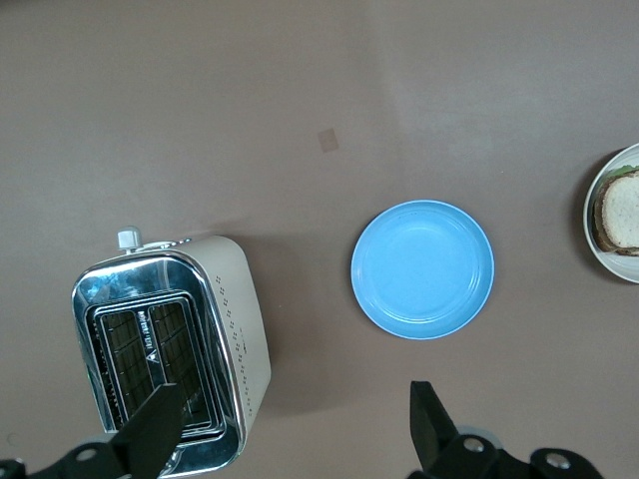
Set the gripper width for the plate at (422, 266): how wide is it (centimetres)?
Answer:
Best guess: 19.7cm.
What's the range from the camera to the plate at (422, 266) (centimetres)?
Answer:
Depth: 55.1cm.
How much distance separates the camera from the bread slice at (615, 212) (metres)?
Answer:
That's 0.511m.
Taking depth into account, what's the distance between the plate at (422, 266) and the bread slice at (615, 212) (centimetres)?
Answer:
About 26.2cm apart.
